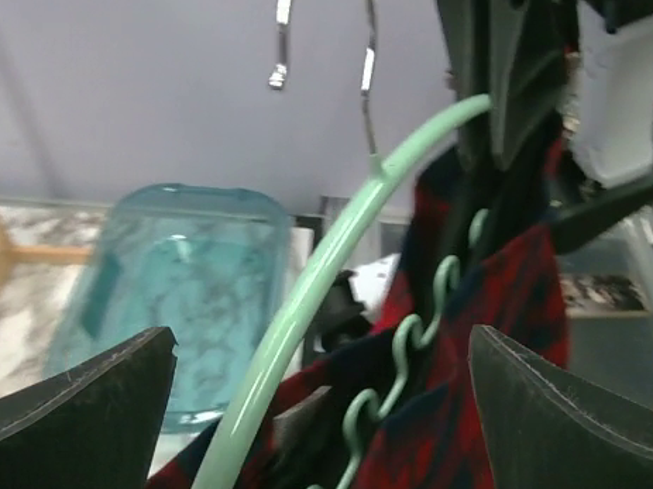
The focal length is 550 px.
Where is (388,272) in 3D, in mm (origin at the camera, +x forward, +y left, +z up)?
(613, -69, -32)

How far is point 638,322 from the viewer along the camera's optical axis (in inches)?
30.98

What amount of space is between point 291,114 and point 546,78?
1.794 feet

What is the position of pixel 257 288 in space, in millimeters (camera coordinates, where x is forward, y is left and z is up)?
(803, 100, -64)

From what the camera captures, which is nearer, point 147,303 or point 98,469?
point 98,469

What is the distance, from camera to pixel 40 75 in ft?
2.541

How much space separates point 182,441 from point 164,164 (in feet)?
1.448

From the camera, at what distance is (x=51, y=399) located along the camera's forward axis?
0.093m

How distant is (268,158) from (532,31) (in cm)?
62.0

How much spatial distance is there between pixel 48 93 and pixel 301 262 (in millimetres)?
433

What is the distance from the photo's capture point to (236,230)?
2.855ft

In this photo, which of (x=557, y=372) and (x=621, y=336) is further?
(x=621, y=336)

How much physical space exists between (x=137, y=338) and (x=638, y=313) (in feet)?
2.728

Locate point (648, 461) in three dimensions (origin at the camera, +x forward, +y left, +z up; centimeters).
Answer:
(5.8, -3.5, -2.3)

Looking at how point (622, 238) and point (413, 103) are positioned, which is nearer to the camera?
point (413, 103)

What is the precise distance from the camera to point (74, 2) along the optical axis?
0.692 meters

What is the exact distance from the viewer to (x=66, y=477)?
93 mm

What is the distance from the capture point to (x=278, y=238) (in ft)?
2.728

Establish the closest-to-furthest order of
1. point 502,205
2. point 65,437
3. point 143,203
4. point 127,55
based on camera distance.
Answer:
point 65,437
point 502,205
point 127,55
point 143,203

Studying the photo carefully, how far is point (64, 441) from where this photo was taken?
9.2cm

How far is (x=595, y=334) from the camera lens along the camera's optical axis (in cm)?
76.9

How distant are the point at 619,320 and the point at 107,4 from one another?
0.812m

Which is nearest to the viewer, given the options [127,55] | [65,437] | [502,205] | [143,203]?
[65,437]
